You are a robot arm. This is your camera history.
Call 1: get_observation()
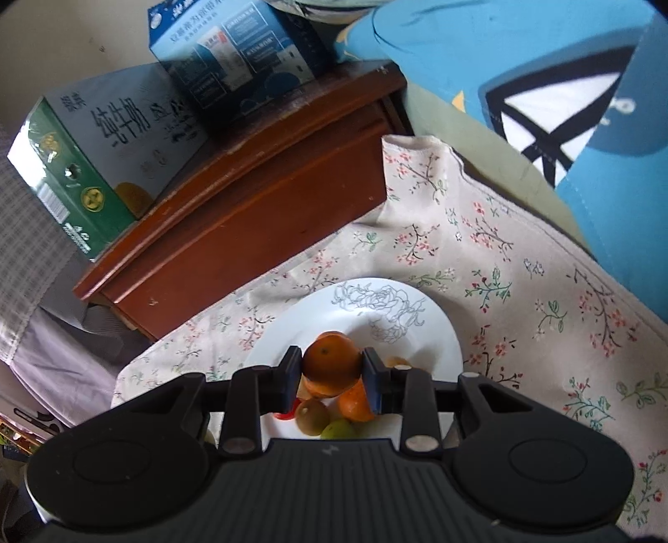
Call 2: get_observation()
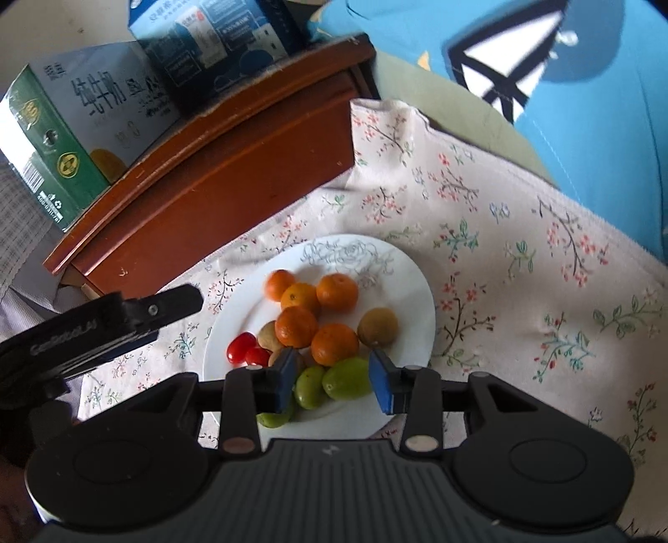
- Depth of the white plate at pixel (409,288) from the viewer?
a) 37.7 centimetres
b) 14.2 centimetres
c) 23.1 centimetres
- c
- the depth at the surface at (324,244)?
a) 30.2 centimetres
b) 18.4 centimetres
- a
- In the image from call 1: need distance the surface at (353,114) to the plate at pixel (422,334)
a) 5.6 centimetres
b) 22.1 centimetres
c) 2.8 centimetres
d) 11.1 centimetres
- b
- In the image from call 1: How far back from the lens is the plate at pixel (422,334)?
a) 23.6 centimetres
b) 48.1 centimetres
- a
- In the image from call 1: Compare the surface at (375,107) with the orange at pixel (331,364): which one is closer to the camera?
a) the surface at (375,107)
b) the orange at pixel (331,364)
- b
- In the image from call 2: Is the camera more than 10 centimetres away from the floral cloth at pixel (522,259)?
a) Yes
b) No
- a
